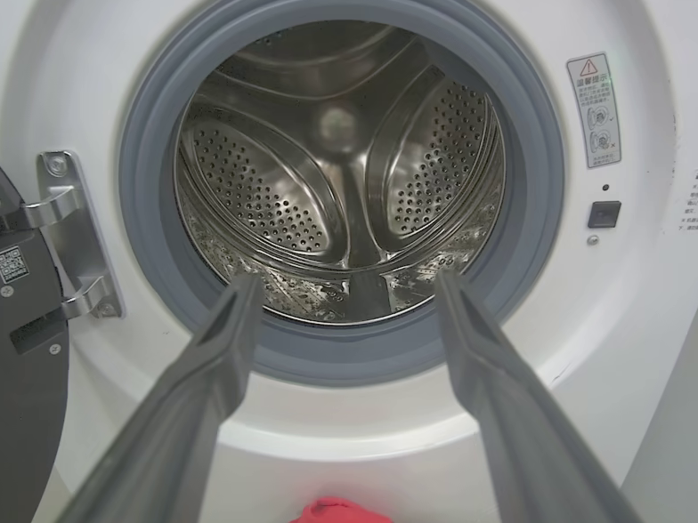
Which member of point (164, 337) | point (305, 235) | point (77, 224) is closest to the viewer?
point (77, 224)

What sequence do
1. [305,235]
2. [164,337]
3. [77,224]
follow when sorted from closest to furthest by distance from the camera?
[77,224] < [164,337] < [305,235]

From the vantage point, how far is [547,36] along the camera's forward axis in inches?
11.14

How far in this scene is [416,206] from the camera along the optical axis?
743 millimetres

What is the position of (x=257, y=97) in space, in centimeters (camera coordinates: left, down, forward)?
(13.7, -24.6, 65.8)

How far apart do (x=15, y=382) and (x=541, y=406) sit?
35.3 centimetres

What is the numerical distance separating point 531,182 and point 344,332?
24.4 cm

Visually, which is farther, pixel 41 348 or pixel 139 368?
pixel 139 368

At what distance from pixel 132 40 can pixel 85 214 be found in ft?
0.439

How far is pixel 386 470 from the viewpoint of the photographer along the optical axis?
0.456 metres

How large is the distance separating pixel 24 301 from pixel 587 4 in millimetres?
418

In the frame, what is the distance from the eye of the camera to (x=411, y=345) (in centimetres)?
41.6

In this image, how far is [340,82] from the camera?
64.7cm

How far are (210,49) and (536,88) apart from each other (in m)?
0.219

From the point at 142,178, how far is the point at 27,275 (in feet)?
0.328

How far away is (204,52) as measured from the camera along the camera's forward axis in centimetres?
28.5

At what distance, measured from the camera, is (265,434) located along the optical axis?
1.464 ft

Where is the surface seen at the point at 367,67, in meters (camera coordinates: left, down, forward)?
(-0.026, -0.284, 0.638)

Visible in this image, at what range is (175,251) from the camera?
0.368 meters

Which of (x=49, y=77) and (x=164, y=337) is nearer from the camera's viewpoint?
(x=49, y=77)

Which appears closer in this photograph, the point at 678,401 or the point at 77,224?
the point at 77,224

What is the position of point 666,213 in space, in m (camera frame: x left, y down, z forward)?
(-0.240, -0.036, 0.325)

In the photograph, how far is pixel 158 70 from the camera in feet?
0.953
